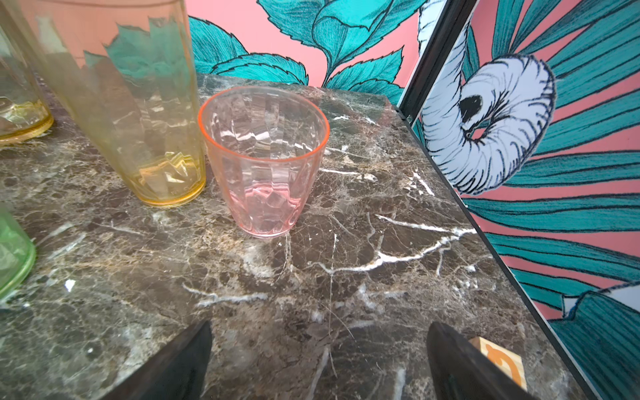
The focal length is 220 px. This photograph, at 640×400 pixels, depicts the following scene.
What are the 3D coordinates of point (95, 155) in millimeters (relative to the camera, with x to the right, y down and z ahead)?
(-217, -46, 220)

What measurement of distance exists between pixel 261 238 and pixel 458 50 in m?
0.43

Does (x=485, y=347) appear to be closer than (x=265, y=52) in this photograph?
Yes

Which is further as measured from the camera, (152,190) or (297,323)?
(152,190)

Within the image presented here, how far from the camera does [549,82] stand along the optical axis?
25.2 cm

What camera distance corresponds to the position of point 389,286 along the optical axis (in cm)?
19.2

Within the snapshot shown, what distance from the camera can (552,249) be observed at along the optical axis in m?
0.25

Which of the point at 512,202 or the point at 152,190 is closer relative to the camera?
the point at 152,190

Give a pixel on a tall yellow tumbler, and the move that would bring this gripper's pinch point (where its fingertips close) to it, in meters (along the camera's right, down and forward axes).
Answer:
(139, 113), offset (-0.107, -0.102, 0.040)

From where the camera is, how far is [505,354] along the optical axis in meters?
0.16

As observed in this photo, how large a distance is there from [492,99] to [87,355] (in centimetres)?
47.7

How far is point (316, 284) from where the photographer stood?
182mm

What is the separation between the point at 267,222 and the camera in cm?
17.6

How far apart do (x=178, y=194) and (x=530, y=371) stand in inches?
12.25

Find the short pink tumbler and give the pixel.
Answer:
(262, 163)

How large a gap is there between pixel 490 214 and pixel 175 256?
384 millimetres

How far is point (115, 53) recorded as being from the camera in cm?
11.0

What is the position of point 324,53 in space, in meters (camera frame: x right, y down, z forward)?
(0.014, -0.243, 0.383)

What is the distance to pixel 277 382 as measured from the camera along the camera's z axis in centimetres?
13.9
